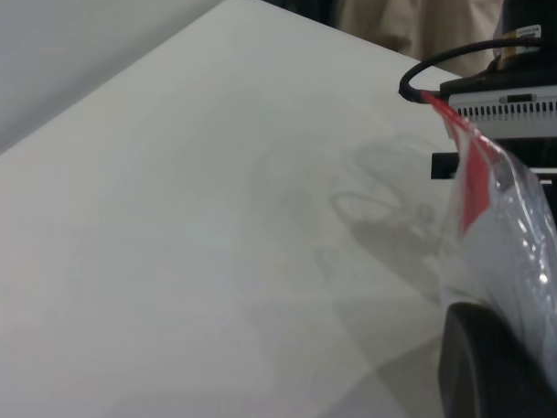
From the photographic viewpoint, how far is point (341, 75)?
55.9 cm

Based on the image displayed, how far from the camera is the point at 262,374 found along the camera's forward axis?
26.0 cm

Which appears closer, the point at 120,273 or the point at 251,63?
the point at 120,273

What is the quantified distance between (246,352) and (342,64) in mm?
393

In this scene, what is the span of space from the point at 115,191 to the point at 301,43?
336 millimetres

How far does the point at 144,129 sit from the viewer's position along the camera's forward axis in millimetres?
390

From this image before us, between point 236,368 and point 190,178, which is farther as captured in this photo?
point 190,178

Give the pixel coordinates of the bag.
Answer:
(516, 236)

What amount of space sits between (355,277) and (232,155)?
0.416 ft

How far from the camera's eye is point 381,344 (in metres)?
0.297

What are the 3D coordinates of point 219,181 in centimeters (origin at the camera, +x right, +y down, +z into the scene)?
(-3.9, -1.8, 36.7)

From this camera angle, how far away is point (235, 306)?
28.7cm

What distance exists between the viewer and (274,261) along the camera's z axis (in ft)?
1.060

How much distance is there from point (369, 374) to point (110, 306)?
131mm

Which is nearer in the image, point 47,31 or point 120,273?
point 120,273

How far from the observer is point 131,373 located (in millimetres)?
240

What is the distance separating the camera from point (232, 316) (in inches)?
11.09

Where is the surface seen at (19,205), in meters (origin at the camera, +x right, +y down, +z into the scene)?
(-0.137, -0.002, 0.301)
